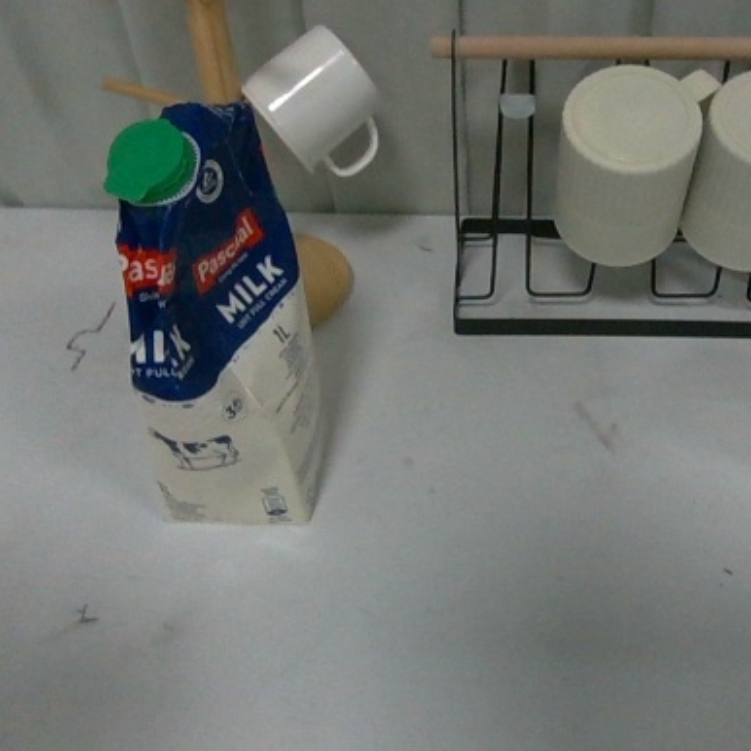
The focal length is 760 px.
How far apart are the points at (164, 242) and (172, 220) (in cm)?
0.9
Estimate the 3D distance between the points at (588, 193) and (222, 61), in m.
0.227
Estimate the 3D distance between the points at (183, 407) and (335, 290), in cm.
23.7
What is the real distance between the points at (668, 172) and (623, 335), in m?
0.179
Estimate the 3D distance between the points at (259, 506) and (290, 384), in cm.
6.6
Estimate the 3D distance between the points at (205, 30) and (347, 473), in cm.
26.4
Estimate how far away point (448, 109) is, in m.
0.521
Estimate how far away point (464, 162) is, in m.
0.550
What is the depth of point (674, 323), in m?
0.550
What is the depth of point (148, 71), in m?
0.542
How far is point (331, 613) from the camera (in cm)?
36.0
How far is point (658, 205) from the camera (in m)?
0.429
